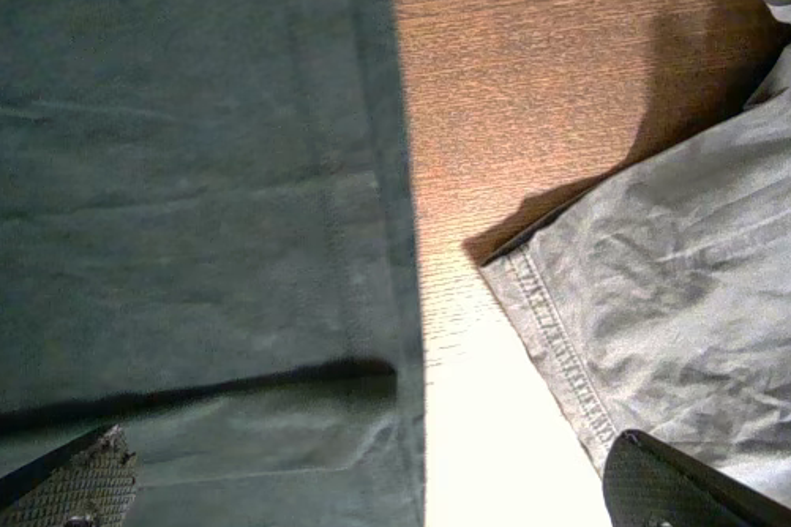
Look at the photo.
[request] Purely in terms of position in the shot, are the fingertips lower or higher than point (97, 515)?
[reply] higher
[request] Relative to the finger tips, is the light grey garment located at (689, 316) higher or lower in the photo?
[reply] higher
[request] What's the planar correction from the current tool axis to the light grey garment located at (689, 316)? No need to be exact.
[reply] right: 148 mm, down: 47 mm
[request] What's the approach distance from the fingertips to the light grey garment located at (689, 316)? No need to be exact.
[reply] 135 mm
